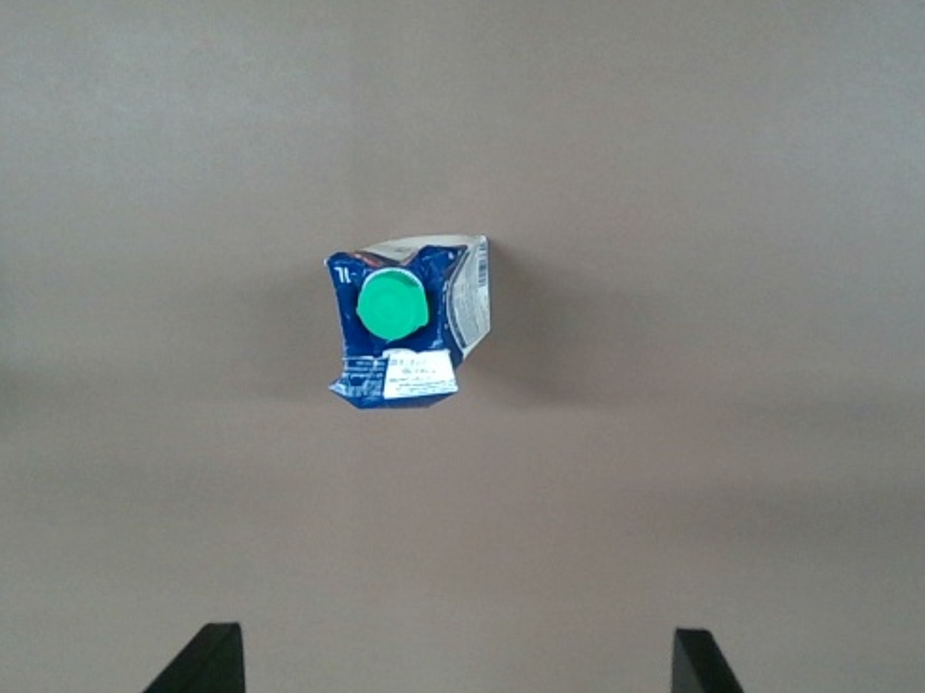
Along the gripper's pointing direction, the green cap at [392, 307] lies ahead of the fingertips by 0.190 metres.
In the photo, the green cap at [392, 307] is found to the left of the gripper.
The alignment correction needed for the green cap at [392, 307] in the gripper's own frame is 0.044 metres to the left and 0.073 metres up.
